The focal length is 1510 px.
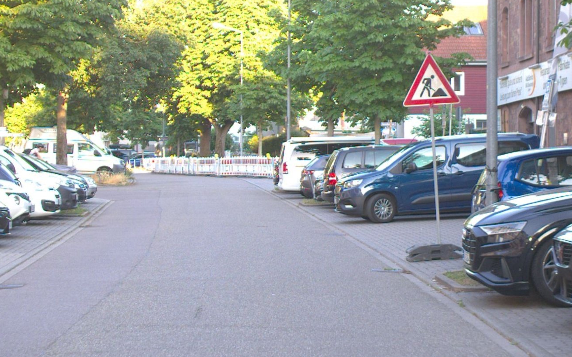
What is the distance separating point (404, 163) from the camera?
106 ft

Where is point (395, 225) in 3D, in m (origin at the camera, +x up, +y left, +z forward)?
(-0.94, -2.20, 30.40)

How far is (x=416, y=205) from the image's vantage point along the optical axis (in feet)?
107

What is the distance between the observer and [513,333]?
13.3 metres

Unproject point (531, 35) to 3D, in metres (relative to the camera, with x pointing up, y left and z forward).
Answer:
(4.95, -8.55, 52.50)

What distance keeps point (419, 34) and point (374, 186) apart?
34.0 feet

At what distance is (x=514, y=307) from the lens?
15276 millimetres

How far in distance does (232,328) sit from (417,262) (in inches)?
344

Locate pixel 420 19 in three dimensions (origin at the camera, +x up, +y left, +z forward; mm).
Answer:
(4302, -3654, 41109)

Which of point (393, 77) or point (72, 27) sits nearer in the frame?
point (72, 27)

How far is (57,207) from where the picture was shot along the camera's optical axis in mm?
32154

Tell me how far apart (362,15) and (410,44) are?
82.0 inches

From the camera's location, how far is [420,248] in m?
24.4

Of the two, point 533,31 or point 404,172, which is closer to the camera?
point 404,172

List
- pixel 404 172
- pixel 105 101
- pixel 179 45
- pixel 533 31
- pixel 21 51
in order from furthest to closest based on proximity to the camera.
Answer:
pixel 105 101 → pixel 179 45 → pixel 533 31 → pixel 21 51 → pixel 404 172

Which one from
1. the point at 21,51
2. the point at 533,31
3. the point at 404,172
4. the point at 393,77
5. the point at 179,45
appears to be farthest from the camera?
the point at 179,45

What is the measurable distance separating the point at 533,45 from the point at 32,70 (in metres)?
21.8

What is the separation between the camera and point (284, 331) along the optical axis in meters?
13.0

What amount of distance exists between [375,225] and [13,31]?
11.0 metres

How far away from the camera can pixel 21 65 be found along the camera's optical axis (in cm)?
3586

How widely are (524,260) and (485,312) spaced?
647 mm

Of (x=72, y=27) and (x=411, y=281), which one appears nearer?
(x=411, y=281)

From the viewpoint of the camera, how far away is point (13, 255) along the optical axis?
75.7ft
